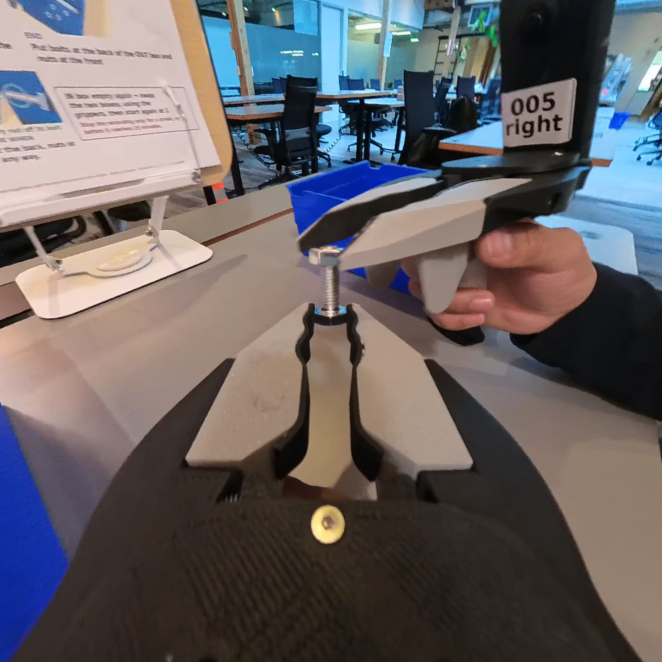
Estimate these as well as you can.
farther from camera (the spot at [247, 89] vs the spot at [126, 300]) = spot at [247, 89]
the spot at [337, 413] observed depth (m) = 0.236
depth at the spot at [635, 504] (m) = 0.185
farther from lens, the spot at [57, 172] or the spot at [529, 243] = spot at [57, 172]
the spot at [154, 21] depth estimate (m) = 0.286
